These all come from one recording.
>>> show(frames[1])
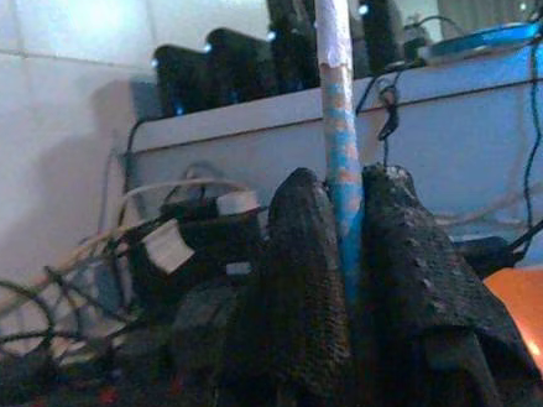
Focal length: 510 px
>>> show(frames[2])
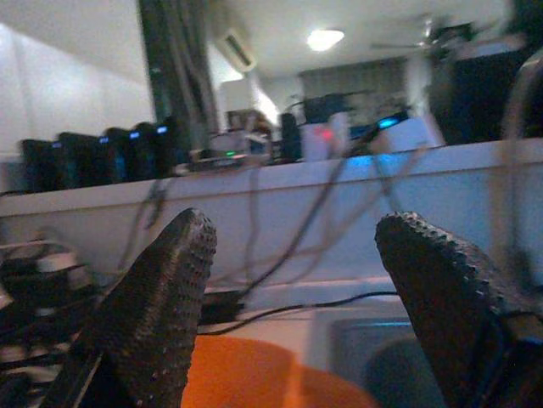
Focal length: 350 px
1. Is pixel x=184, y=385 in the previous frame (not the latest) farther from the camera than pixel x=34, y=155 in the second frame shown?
No.
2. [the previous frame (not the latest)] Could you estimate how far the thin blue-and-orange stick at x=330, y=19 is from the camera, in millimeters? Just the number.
105
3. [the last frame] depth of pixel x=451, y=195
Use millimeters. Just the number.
501
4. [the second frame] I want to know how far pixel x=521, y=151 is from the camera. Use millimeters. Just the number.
466
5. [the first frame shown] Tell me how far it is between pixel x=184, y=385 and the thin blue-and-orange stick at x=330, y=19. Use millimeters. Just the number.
333
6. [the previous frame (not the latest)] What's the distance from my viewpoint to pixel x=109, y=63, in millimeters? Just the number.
702
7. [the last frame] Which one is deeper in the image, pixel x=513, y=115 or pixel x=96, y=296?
pixel x=96, y=296
